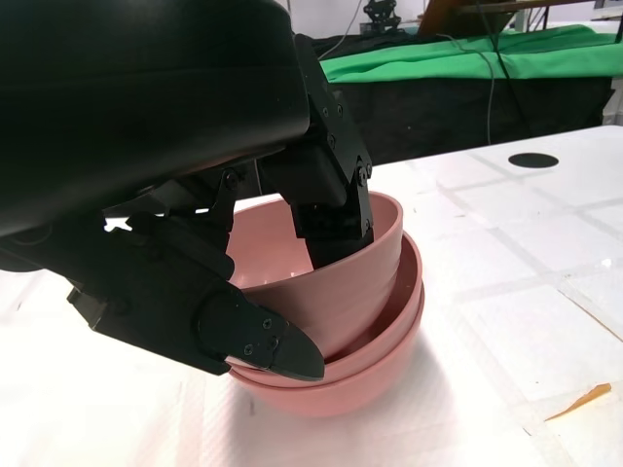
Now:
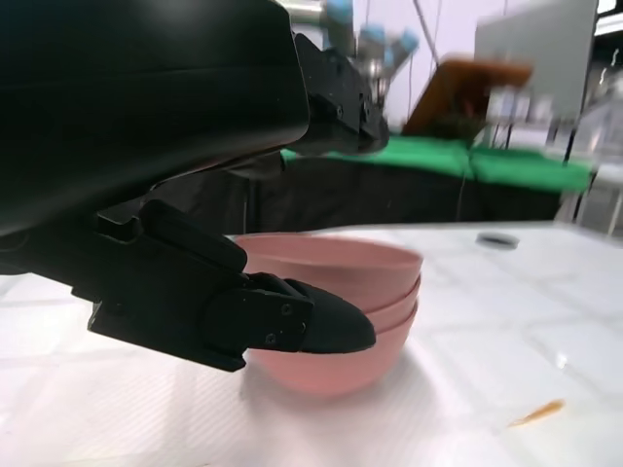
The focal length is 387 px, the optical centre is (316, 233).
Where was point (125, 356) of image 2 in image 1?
[135, 372]
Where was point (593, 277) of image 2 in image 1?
out of view
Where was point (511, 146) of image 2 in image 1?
[550, 24]
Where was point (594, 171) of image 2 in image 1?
out of view
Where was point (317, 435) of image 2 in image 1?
[331, 455]
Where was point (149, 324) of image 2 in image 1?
on the gripper
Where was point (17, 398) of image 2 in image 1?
[35, 437]
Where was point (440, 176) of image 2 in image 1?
[464, 82]
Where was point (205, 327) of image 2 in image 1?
on the gripper
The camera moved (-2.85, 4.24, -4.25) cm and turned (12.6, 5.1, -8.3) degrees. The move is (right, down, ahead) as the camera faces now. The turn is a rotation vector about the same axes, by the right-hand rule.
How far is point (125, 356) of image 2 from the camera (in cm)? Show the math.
Match in image 1: (135, 372)
Lens distortion: small
Without the rotation = (135, 372) rotated by (-12.6, -5.1, 8.3) degrees = (40, 452)
Shift in y = 452 - 356 = 96 px
Pixels from centre = 452 - 233 = 219 px
Depth = (focal length * move down - pixels from centre * move ahead) / shift = (387 * 4.24 - 219 * (-4.25)) / 96 = (1640.88 - (-930.75)) / 96 = 2571.63 / 96 = 26.8 cm
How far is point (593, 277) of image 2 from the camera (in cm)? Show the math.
Match in image 1: out of view, so can't triangulate
Depth by eye ~ 45.5 cm
